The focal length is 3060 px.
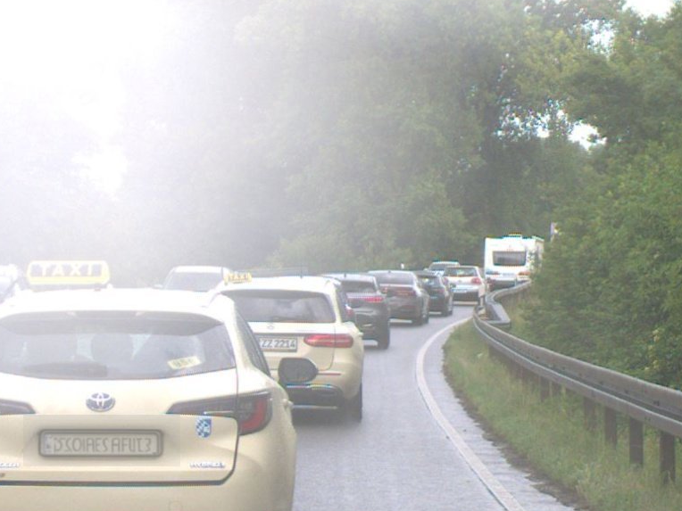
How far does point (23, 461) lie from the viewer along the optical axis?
44.0 ft

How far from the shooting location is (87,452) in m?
13.4

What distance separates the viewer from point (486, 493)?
21195 mm

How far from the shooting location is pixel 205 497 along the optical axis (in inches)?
527

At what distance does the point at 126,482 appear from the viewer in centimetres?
1323

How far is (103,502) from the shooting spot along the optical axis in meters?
13.4

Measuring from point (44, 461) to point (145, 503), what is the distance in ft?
1.60

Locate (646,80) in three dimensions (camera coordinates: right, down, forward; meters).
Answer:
(6.92, -3.94, 69.72)

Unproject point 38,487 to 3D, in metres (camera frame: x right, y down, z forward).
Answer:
(-1.33, 1.01, 13.42)

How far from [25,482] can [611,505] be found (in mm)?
7142

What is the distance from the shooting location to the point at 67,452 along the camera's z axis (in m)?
13.5

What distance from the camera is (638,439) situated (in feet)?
82.6

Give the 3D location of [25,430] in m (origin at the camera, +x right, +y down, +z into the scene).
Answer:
(-1.39, 0.76, 13.44)

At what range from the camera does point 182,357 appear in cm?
1428
